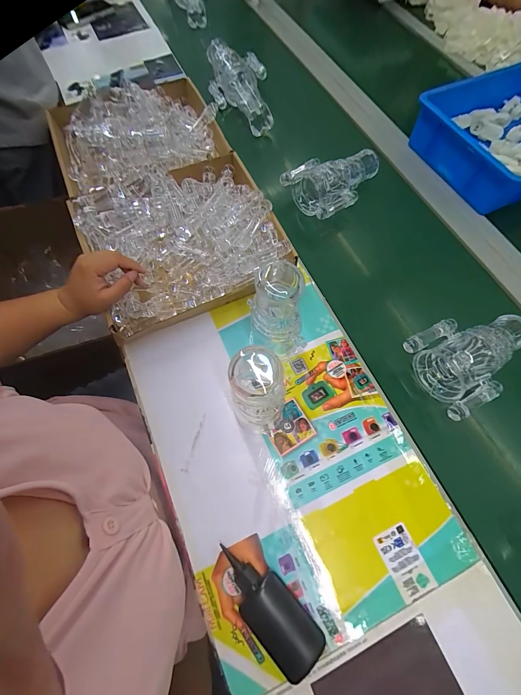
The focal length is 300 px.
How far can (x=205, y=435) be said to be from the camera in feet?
1.386

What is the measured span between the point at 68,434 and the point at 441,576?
1.494ft

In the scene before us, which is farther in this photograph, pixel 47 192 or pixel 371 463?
pixel 47 192

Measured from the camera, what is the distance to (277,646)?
326 mm

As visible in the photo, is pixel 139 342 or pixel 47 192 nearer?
pixel 139 342

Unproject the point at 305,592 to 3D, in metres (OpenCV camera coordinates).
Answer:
(0.054, 0.293, 0.356)

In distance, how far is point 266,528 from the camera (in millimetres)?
380

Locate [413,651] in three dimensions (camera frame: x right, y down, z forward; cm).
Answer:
(17.3, 34.2, 33.6)

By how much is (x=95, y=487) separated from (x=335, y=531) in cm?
29.0

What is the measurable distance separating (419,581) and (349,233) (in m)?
0.579

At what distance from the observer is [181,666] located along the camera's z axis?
458 millimetres

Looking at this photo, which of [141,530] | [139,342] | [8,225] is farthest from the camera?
[8,225]

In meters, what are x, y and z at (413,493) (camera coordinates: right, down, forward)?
(0.202, 0.193, 0.394)

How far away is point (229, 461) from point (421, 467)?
262 millimetres

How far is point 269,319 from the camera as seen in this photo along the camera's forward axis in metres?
0.359

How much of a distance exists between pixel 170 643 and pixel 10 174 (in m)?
0.908

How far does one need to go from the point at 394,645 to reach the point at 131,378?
472 mm

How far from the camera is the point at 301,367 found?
0.460 meters

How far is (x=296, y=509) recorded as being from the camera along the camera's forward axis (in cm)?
38.8

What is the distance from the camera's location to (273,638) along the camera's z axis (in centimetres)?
32.9

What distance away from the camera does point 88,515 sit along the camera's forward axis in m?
0.254

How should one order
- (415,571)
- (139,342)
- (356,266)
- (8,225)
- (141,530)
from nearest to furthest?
(141,530) → (415,571) → (139,342) → (356,266) → (8,225)

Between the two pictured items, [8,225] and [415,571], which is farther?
[8,225]
